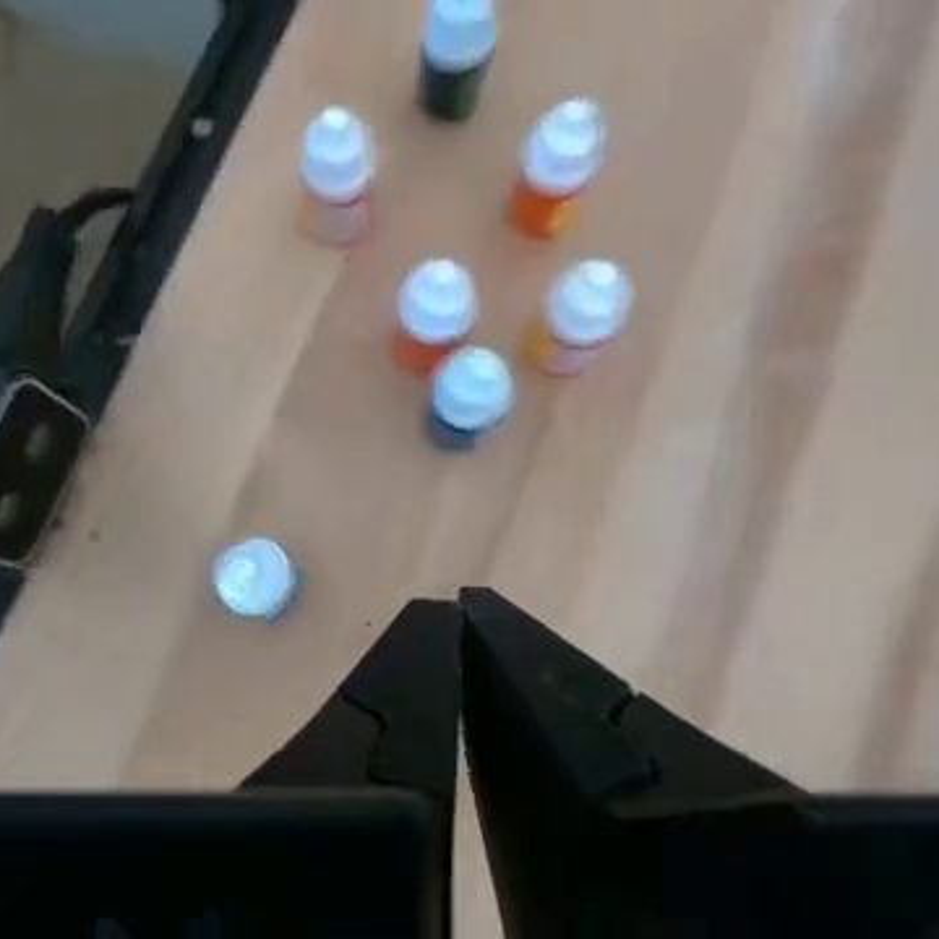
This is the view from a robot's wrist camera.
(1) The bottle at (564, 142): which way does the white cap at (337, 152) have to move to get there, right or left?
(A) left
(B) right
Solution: (B) right
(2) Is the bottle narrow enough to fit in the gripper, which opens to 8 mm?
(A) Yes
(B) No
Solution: (B) No
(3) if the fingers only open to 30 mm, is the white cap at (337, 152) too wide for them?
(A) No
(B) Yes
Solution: (A) No
